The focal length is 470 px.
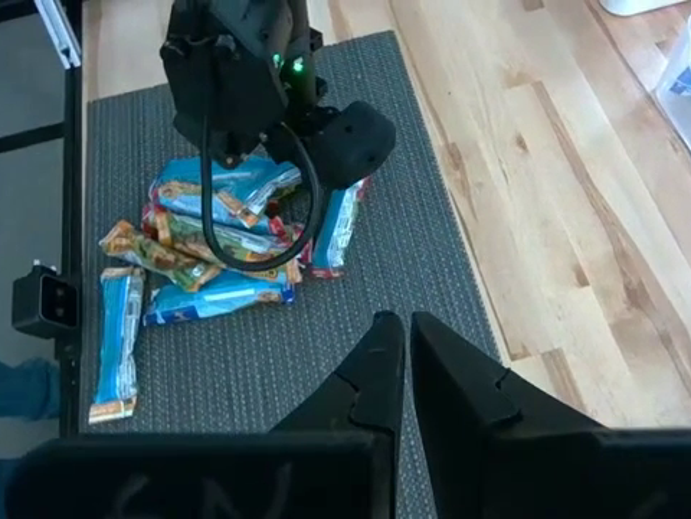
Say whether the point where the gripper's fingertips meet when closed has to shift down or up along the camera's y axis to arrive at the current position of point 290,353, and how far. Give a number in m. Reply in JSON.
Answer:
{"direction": "down", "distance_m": 0.063}

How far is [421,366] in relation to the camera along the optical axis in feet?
0.303

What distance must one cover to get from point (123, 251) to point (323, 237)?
188 millimetres

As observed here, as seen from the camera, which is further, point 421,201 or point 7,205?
point 7,205

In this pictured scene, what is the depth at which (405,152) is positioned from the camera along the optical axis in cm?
46.6

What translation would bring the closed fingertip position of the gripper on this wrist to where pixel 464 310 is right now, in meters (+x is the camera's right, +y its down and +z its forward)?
(0.086, 0.026, 0.291)

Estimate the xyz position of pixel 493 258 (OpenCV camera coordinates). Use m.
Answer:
(0.132, -0.001, 0.414)

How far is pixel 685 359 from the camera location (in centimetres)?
36.0

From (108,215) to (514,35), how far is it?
0.472 meters

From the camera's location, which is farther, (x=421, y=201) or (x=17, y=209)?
(x=17, y=209)

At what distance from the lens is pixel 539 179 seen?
437mm

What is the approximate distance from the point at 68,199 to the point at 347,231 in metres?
0.302

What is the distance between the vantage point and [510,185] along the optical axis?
0.438m

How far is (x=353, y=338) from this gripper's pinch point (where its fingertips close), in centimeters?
30.0

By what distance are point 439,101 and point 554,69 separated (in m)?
0.128

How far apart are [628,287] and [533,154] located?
15.1 cm

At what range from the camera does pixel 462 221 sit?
0.431 metres

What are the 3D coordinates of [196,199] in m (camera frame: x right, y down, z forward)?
(-0.134, -0.054, 0.430)

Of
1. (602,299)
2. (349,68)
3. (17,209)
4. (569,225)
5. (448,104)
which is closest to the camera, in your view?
(602,299)

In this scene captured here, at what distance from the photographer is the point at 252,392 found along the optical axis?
398mm

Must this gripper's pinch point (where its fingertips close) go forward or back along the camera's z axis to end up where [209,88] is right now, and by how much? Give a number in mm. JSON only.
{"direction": "forward", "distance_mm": 152}

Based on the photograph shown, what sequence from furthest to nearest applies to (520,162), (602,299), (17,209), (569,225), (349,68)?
1. (17,209)
2. (349,68)
3. (520,162)
4. (569,225)
5. (602,299)

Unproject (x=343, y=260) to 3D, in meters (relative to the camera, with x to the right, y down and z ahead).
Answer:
(-0.001, 0.001, 0.430)

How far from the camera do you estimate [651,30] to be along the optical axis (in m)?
0.485

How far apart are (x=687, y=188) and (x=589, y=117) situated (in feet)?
0.369

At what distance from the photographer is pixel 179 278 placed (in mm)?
408

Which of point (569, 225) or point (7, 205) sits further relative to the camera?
point (7, 205)
